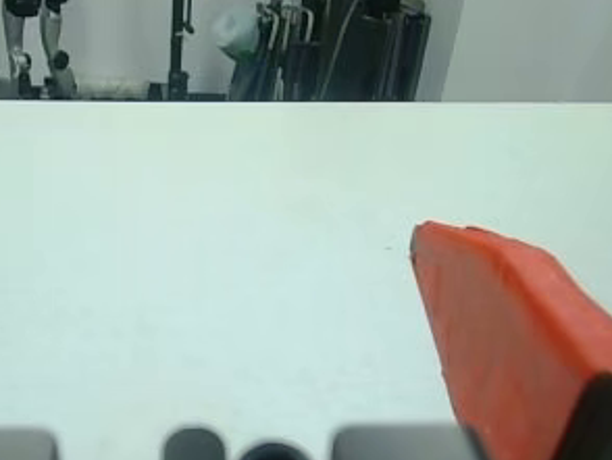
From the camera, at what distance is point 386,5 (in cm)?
161.3

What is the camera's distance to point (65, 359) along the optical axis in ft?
0.816

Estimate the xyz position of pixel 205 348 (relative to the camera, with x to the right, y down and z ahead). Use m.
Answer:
(-0.044, 0.053, 0.273)

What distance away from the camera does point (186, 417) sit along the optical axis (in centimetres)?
22.6

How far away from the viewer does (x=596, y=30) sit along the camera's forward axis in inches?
114.06

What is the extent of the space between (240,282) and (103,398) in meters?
0.127

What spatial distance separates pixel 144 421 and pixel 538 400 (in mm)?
165

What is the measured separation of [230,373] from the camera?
25.7 centimetres

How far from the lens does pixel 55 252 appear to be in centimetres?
34.7

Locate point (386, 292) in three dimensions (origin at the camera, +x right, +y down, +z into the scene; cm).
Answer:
(4.3, 3.5, 35.5)

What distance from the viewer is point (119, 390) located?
0.234 m

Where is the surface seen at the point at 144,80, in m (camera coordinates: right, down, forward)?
(-0.665, -0.621, 2.585)

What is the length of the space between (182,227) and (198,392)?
0.589 ft

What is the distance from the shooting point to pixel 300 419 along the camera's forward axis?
236 mm

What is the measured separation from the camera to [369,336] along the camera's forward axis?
1.001ft
